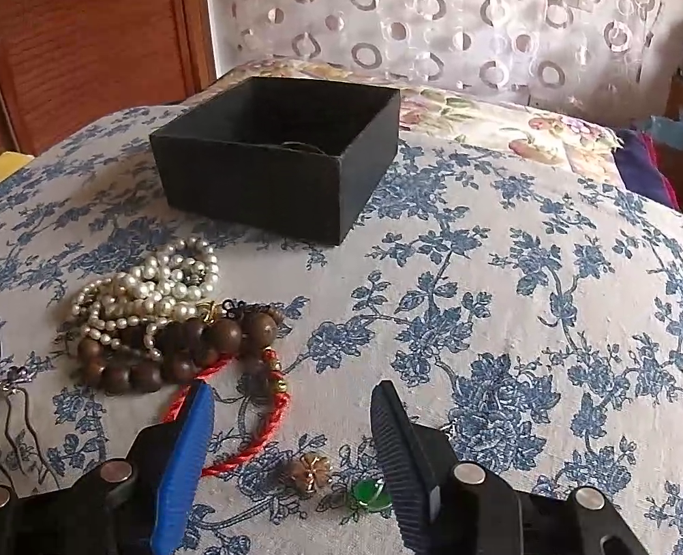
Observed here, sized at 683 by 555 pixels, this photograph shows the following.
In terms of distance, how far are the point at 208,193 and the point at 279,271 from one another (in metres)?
0.072

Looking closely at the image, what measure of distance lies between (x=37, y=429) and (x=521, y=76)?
7.218 feet

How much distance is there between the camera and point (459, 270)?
22.6 cm

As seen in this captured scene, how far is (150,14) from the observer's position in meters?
1.018

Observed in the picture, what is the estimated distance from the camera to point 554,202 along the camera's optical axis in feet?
0.929

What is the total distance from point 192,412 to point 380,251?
0.156 meters

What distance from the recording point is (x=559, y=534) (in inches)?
2.58

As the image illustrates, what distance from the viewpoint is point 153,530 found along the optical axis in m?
0.060

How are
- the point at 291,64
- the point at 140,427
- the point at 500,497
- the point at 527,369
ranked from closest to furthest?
the point at 500,497 → the point at 140,427 → the point at 527,369 → the point at 291,64

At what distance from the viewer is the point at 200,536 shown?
0.121m

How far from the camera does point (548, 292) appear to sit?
0.703 feet

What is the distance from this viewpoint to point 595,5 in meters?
1.375

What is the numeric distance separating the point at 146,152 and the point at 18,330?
8.50 inches

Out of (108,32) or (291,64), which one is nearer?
(108,32)

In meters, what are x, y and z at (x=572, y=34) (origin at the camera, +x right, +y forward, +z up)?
(1.125, 1.521, 1.136)

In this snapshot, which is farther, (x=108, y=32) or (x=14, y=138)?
(x=108, y=32)

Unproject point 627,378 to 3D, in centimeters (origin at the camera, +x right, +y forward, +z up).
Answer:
(14.5, 17.1, -4.8)

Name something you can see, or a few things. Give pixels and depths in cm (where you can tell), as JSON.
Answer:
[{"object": "pearl necklace", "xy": [148, 292]}, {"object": "brown wooden bead bracelet", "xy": [185, 350]}, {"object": "red cord bracelet", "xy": [262, 436]}, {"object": "black open box", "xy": [277, 155], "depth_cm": 21.0}]
